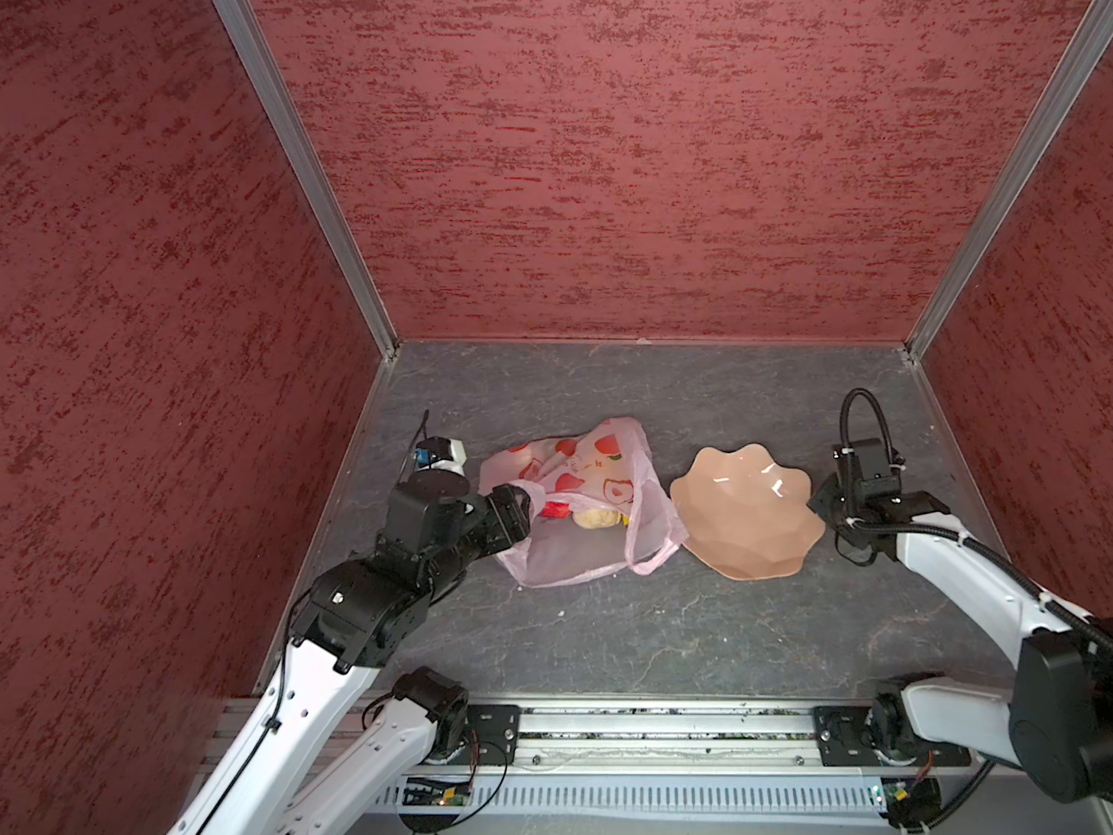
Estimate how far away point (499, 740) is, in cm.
74.3
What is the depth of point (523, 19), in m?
0.77
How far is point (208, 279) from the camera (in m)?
0.74
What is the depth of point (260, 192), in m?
0.85
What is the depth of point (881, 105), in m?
0.87
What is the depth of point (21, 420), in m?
0.51
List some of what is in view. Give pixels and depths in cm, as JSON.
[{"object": "pink wavy bowl", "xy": [745, 513], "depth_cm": 97.3}]
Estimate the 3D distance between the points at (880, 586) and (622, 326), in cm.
71.9
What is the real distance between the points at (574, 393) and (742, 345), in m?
0.40
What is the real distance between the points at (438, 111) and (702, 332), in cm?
67.8
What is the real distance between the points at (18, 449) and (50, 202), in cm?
23.8
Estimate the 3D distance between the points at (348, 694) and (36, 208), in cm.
54.1
